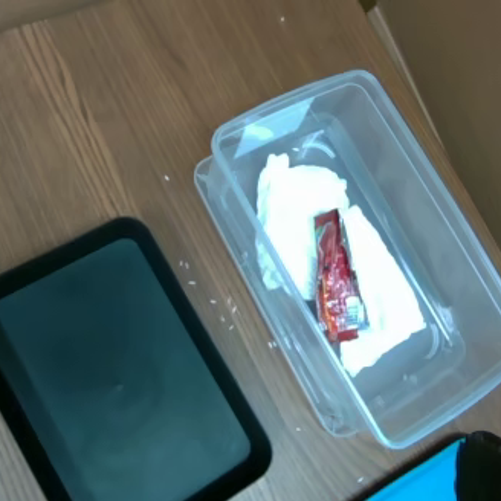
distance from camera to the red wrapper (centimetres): 49.8
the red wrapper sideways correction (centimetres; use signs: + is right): 11.8
